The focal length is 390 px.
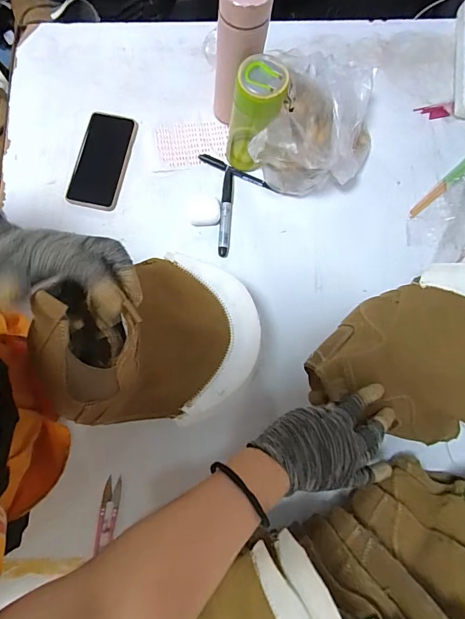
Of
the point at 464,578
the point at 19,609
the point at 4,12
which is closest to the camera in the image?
the point at 19,609

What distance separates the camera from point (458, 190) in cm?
64.2

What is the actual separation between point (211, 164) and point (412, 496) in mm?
529

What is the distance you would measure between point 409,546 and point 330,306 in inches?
11.49

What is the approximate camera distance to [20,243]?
307mm

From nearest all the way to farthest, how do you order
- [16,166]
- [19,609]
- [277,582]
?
[19,609], [277,582], [16,166]

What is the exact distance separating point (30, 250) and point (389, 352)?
43.3 cm

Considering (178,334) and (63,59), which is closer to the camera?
(178,334)

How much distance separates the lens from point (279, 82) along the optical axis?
0.438m

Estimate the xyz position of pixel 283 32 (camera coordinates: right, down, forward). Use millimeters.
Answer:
(93, -525, 672)

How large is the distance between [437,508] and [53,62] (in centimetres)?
86.4

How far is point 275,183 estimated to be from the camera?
61.1 cm

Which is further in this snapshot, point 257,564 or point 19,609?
point 257,564

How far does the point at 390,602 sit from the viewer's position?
17.24 inches

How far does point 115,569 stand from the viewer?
0.300 meters

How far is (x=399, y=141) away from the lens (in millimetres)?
654

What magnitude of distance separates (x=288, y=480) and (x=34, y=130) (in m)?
0.635

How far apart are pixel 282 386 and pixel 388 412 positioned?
0.467 ft

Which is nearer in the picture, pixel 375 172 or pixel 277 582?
pixel 277 582

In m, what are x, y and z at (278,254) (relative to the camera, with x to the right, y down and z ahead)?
(0.068, -0.095, 0.614)

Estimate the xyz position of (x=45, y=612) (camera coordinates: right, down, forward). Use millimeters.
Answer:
(-119, 186, 265)

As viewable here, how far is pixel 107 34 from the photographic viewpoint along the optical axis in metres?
0.620

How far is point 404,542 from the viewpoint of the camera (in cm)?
48.5
